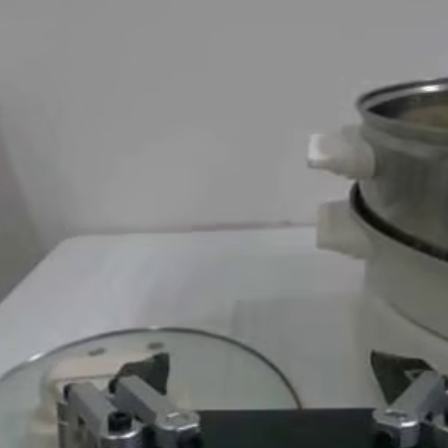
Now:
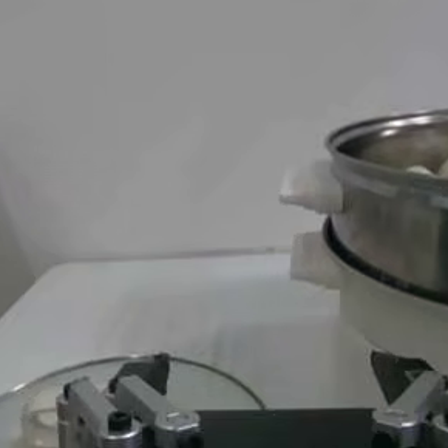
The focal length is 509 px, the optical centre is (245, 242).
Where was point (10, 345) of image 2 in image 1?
[24, 316]
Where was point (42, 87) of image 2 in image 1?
[54, 53]
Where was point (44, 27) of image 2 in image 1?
out of view
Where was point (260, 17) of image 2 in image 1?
out of view
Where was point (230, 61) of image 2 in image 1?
[249, 26]
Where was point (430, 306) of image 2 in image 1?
out of view
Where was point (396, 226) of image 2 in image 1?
[435, 190]
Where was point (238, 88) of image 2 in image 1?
[256, 56]
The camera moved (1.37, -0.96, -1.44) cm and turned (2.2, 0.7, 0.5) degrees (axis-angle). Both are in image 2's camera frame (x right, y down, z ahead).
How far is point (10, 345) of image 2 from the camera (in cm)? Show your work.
Match in image 1: (24, 316)
Lens distortion: small
With the camera's turn undone = (24, 316) rotated by (-2.2, -0.7, -0.5) degrees = (16, 339)
Disparity in x = 16 - 10 = 6 px, too small to triangulate
Depth by eye: about 55.7 cm
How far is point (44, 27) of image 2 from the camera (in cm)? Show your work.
Match in image 1: out of view, so can't triangulate
Depth by eye: about 65.9 cm
